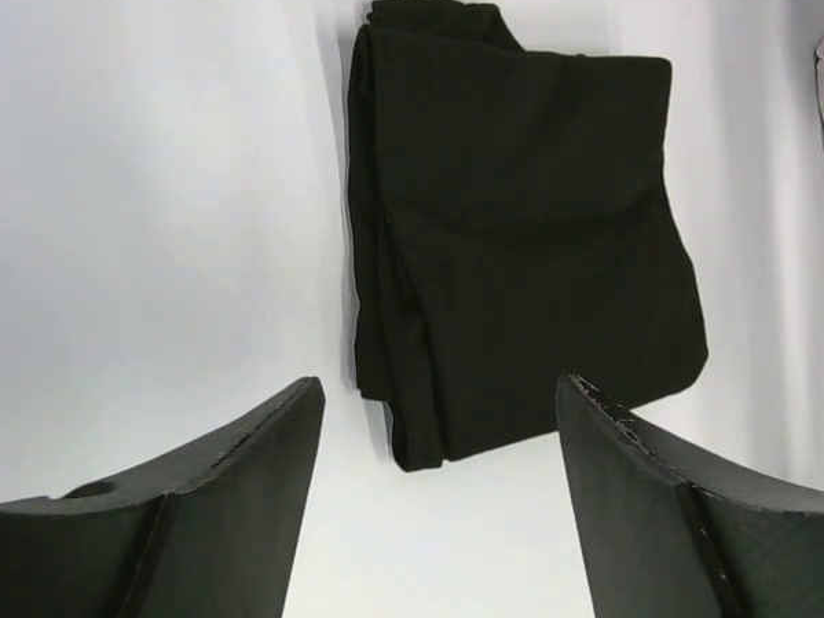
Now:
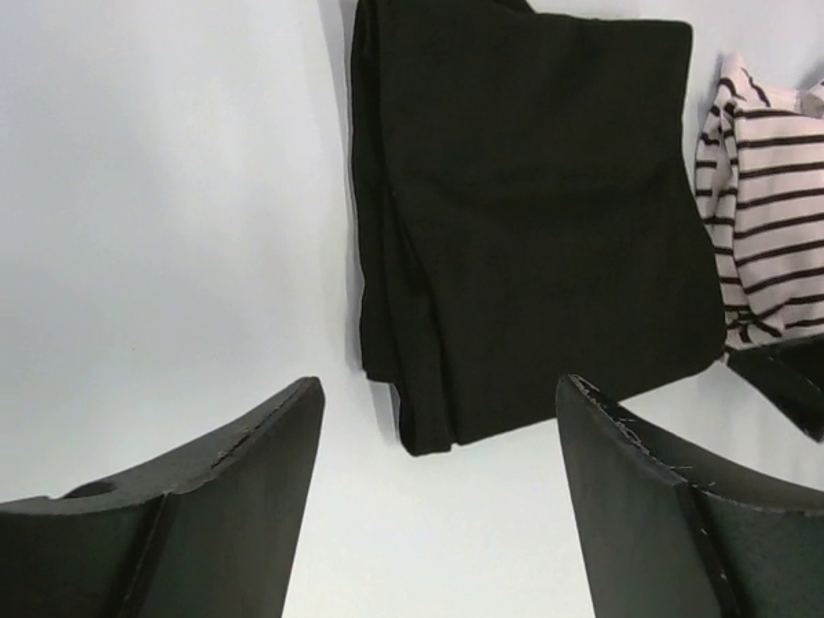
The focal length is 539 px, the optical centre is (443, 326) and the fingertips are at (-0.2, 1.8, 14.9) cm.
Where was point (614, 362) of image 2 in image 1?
[600, 380]
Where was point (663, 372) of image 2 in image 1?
[648, 390]
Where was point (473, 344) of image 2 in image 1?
[464, 364]
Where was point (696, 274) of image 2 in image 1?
[678, 296]
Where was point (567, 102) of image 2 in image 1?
[553, 134]
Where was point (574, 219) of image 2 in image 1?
[560, 244]
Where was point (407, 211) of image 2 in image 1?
[401, 237]
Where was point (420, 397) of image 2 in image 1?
[412, 415]
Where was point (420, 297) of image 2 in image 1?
[412, 320]
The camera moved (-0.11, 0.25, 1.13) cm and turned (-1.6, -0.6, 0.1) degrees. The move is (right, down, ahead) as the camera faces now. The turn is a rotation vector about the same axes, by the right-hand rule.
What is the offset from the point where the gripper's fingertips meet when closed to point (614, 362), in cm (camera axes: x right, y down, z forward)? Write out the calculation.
Same point in image 1: (600, 380)
Lens distortion: small
With the camera's turn undone = (600, 380) rotated by (1.6, 0.6, -0.1) degrees = (606, 365)
Parallax in x = 606 - 614 = -8 px, too small to triangulate
Depth by eye ≈ 28.5 cm
Right of the camera = (x - centre x) * depth / focal length = (614 - 443) * 28.5 / 539 = 9.0 cm
Down from the camera = (y - centre y) * depth / focal length = (362 - 326) * 28.5 / 539 = 1.9 cm
From the fingertips = (right, down, depth) - fingertips = (9.0, 1.9, 28.5) - (-0.2, 1.8, 14.9) = (9.2, 0.1, 13.6) cm
Would closing now pinch that exact spot? no
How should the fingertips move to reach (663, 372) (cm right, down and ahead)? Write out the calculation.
Same point in image 1: (648, 390)
Lens distortion: small
With the camera's turn undone = (648, 390) rotated by (1.6, 0.6, -0.1) degrees = (654, 375)
Parallax in x = 654 - 663 = -9 px, too small to triangulate
Depth by eye ≈ 30.1 cm
Right of the camera = (x - centre x) * depth / focal length = (663 - 443) * 30.1 / 539 = 12.3 cm
Down from the camera = (y - centre y) * depth / focal length = (372 - 326) * 30.1 / 539 = 2.6 cm
From the fingertips = (right, down, depth) - fingertips = (12.3, 2.6, 30.1) - (-0.2, 1.8, 14.9) = (12.5, 0.8, 15.2) cm
Would closing now pinch that exact spot? no
